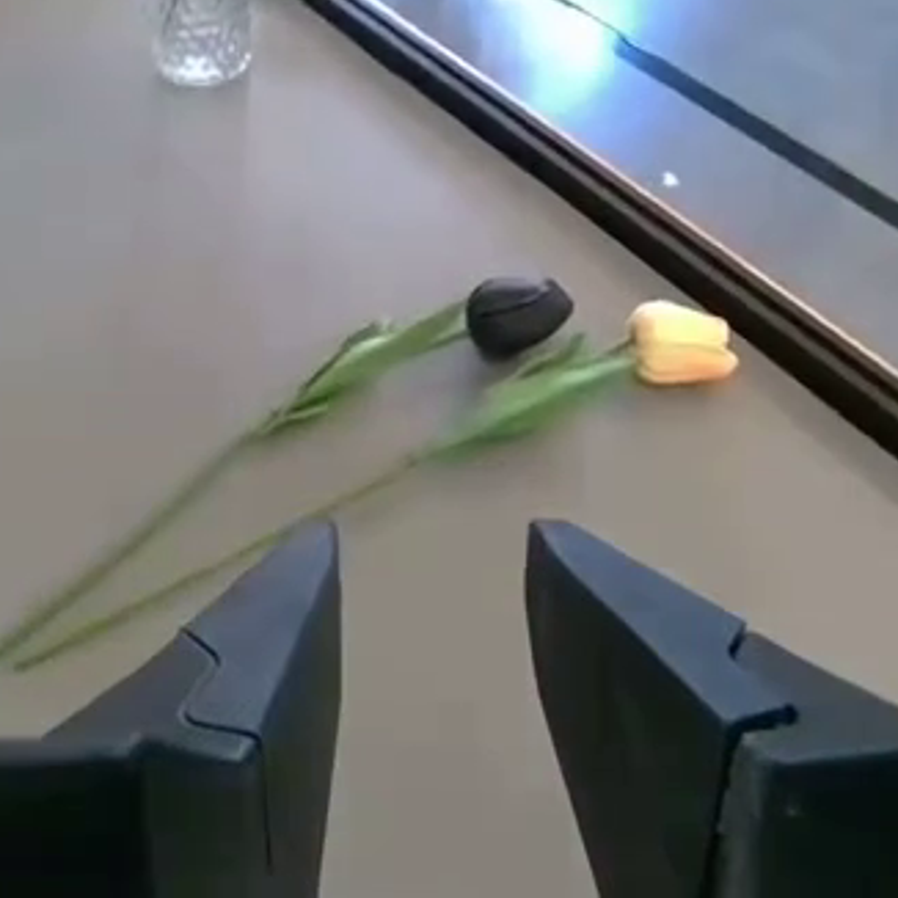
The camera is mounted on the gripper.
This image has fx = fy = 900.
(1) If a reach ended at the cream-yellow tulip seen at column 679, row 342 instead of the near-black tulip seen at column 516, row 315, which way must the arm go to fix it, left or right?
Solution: Left.
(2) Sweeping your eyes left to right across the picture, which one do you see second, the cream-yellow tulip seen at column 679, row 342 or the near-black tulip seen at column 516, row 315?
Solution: The cream-yellow tulip.
